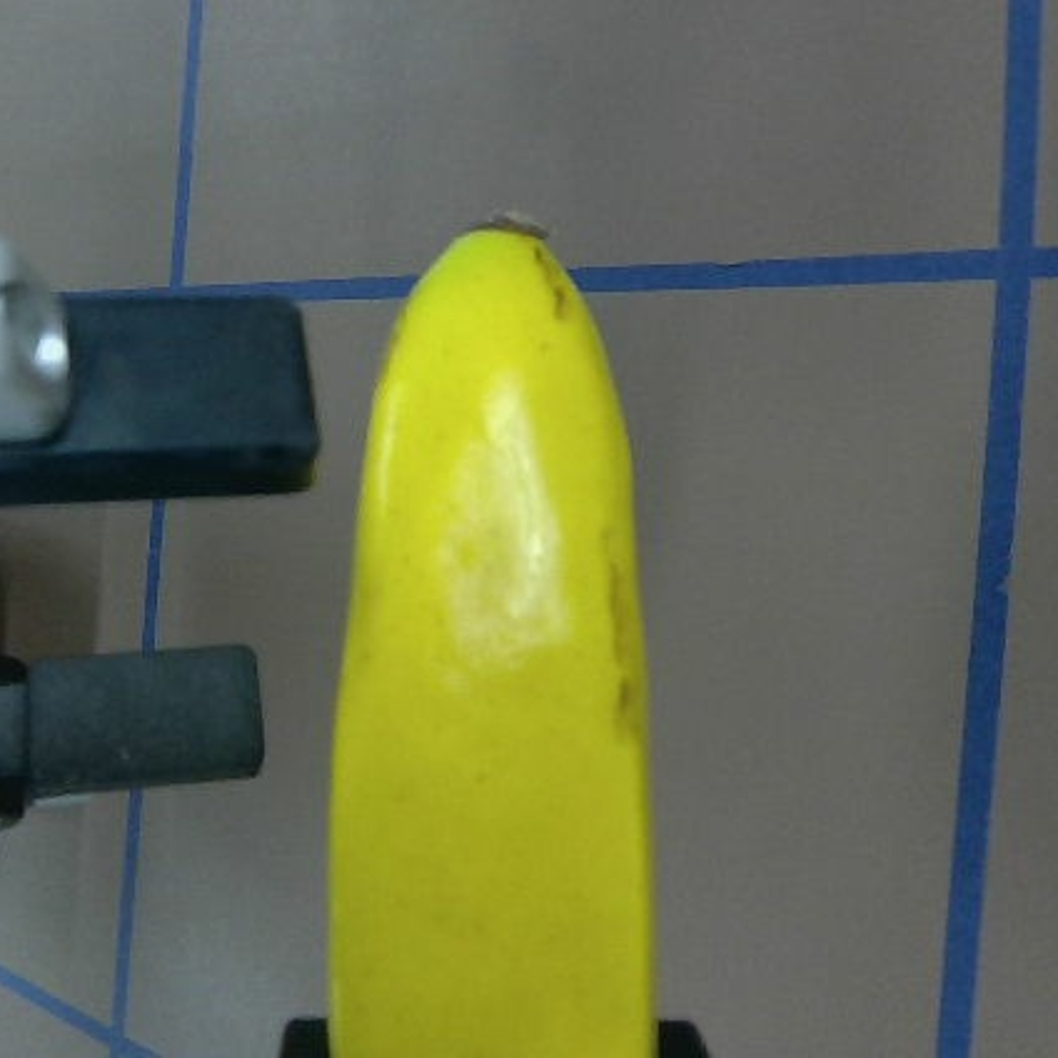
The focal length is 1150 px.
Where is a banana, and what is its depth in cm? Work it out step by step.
Position in the image: (492, 884)
Endpoints: (348, 641), (642, 641)
Apparent size = 642 - 348 = 294 px
Real size ~ 3.4 cm
Depth = focal length * real size / apparent size = 1150 * 3.4 / 294 = 13.3 cm
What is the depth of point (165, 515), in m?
0.613
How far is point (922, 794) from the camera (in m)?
0.377
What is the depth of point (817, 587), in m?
0.402
